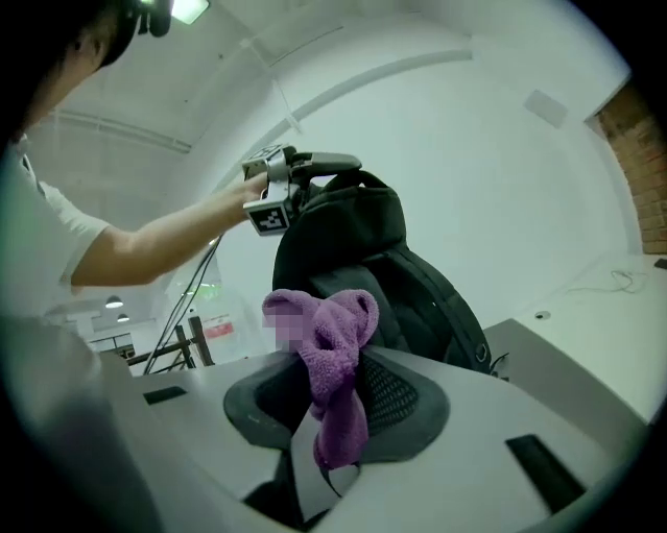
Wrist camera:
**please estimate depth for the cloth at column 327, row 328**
The distance between the lens and the cloth at column 327, row 328 is 9 cm.

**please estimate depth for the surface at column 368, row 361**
The distance between the lens and the surface at column 368, row 361 is 8 cm.

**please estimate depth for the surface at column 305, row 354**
The distance between the lens and the surface at column 305, row 354 is 8 cm.

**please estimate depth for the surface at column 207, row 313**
The distance between the lens and the surface at column 207, row 313 is 69 cm.

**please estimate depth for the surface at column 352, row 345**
The distance between the lens and the surface at column 352, row 345 is 9 cm.

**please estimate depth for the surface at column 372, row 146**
The distance between the lens and the surface at column 372, row 146 is 61 cm.

